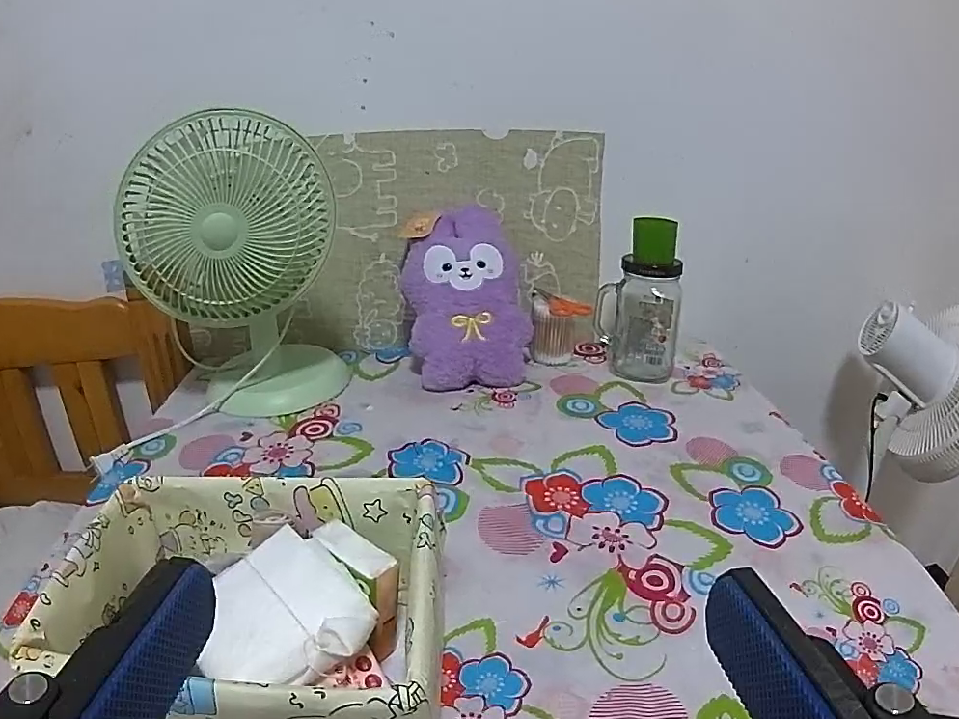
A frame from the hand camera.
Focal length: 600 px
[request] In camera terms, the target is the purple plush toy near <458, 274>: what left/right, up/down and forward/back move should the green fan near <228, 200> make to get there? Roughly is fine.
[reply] 21 cm to the right / 4 cm down / 17 cm forward
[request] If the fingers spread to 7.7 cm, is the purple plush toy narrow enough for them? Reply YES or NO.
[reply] NO
